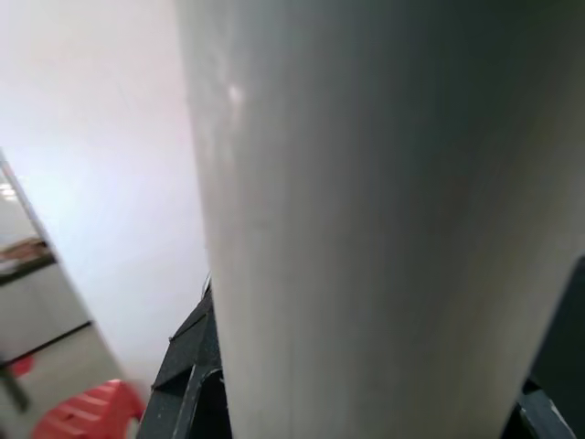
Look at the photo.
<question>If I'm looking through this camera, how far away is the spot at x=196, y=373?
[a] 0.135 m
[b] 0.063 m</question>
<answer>b</answer>
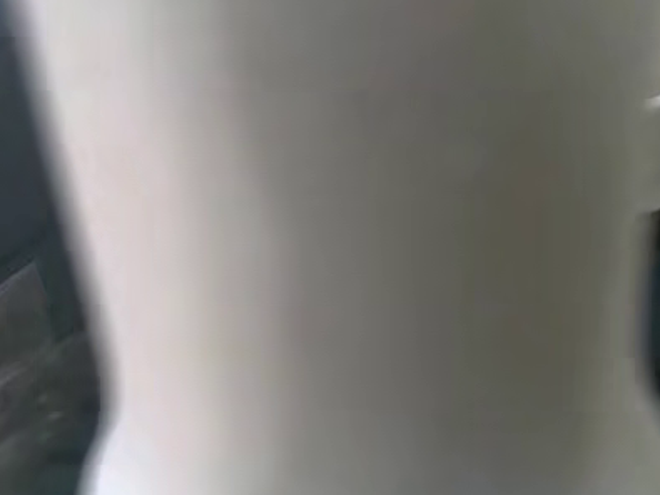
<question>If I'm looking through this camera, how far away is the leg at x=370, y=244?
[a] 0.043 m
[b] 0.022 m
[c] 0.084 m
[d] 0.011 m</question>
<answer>c</answer>
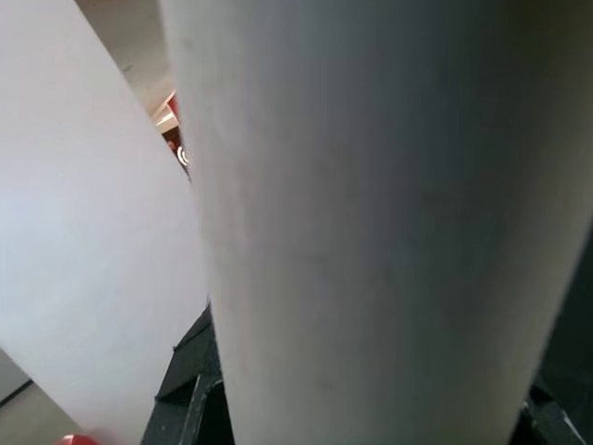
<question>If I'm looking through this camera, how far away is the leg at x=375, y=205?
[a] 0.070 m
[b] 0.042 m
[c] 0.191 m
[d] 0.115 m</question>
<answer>b</answer>
